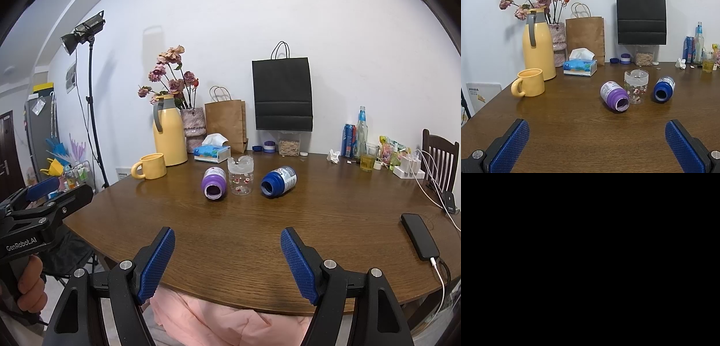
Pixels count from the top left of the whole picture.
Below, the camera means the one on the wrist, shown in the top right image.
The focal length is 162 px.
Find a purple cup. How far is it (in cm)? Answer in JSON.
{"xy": [614, 96], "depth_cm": 41.5}
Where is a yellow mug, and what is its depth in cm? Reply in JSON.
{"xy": [530, 82], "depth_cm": 51.2}
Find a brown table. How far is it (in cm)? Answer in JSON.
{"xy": [585, 142], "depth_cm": 32.2}
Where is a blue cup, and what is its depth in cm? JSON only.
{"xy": [662, 89], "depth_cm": 44.7}
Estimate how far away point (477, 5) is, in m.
0.85
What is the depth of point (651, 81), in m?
0.65
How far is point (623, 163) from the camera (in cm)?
26.1
